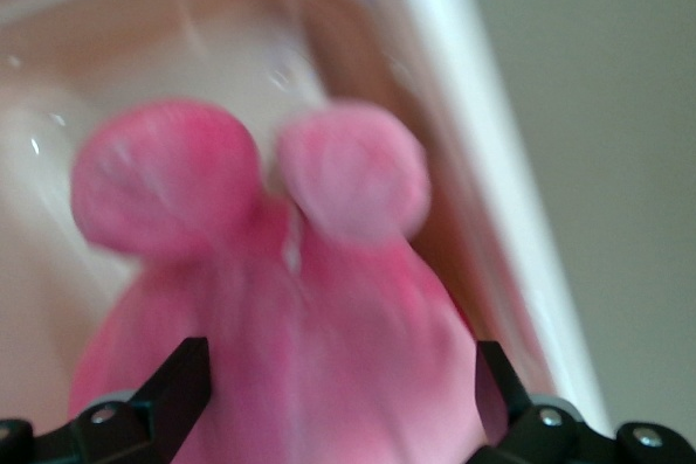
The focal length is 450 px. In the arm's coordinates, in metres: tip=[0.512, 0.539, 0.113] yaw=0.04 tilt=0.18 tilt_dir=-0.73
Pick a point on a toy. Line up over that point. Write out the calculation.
Toy: pixel (293, 314)
Where the gripper would land: (347, 352)
Offset right in the image ≈ -0.018 m
Offset up in the image ≈ 0.016 m
Image right, in the arm's axes = (cos(yaw), sin(yaw)) = (cos(0.04), sin(0.04)) = (0.999, 0.040)
Image up, in the arm's axes = (-sin(yaw), cos(yaw)) = (-0.040, 0.999)
Move = offset right × image right + offset up × image up = -0.018 × (0.999, 0.040) + 0.016 × (-0.040, 0.999) = (-0.019, 0.015) m
Goal = tip + move = (0.512, 0.539) + (-0.019, 0.015) = (0.493, 0.554) m
Distance to move = √((-0.019)² + 0.015²) = 0.024 m
Lined up already (within 0.02 m)? 0.024 ≥ 0.02, so no
